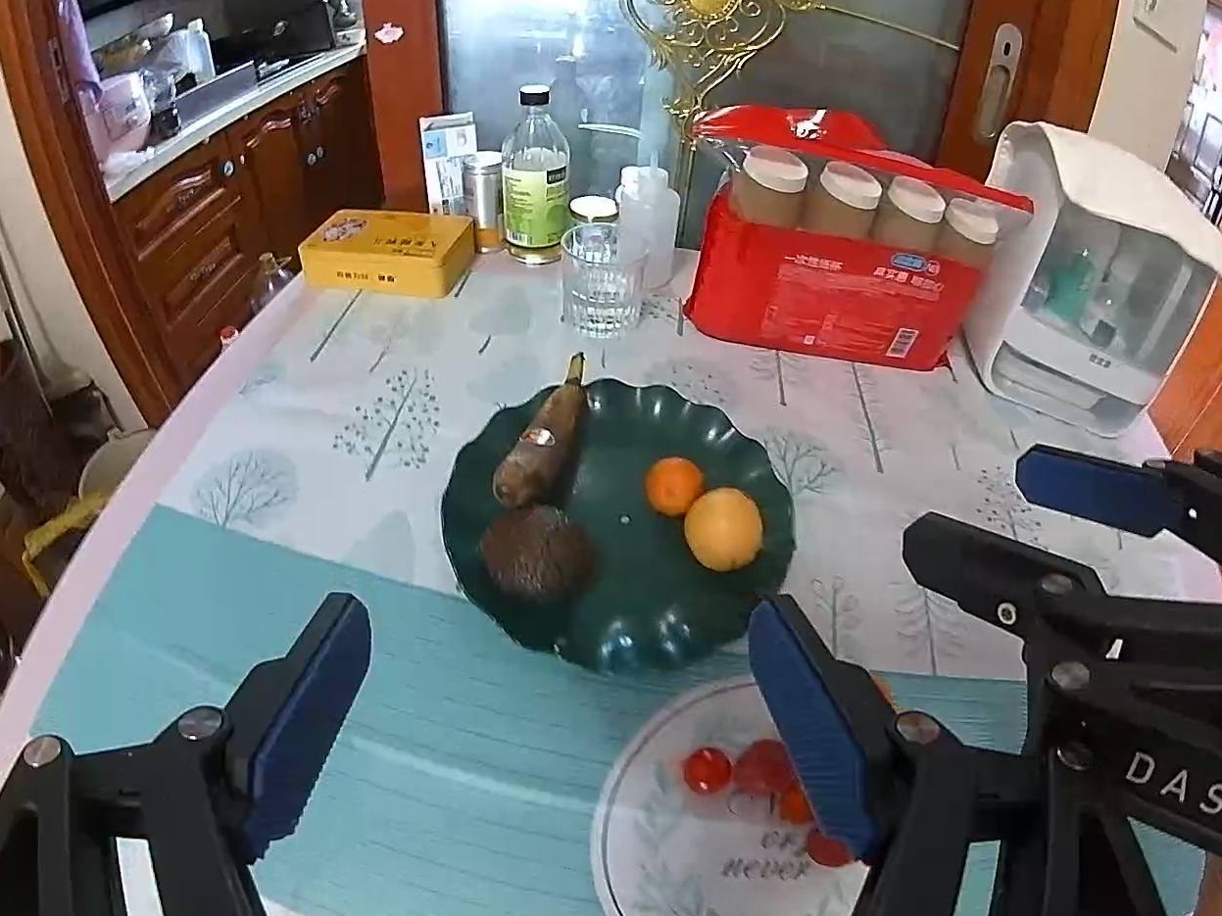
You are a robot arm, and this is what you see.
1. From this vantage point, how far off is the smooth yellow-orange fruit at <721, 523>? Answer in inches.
14 inches
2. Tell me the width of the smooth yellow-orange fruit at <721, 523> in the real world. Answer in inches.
2 inches
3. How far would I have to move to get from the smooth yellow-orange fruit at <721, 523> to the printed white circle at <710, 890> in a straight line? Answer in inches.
9 inches
